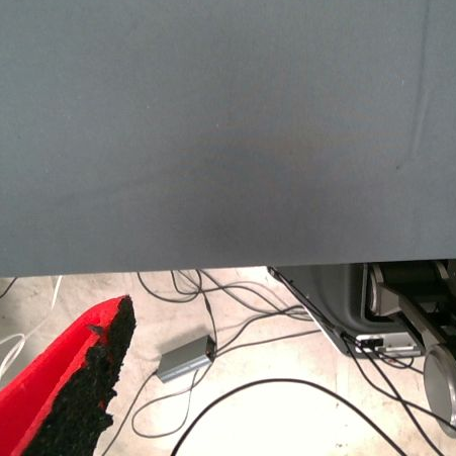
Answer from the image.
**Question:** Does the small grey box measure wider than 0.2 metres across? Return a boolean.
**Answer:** false

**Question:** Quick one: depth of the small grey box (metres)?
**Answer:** around 1.41 metres

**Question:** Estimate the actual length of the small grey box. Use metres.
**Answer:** around 0.23 metres

